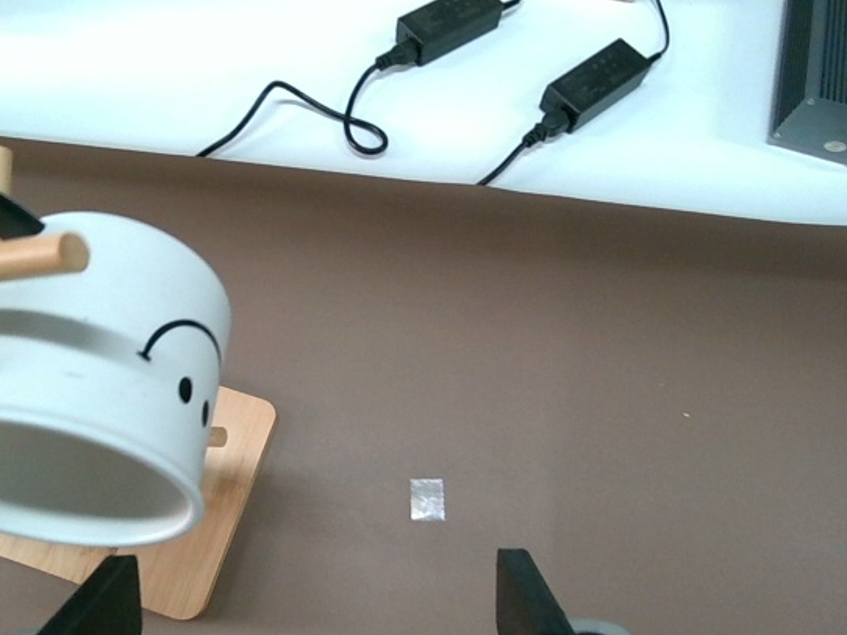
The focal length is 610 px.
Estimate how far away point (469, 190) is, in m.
0.55
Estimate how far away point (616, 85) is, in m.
0.58
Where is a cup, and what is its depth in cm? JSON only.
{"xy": [53, 423], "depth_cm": 15.9}
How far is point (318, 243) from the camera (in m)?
0.53
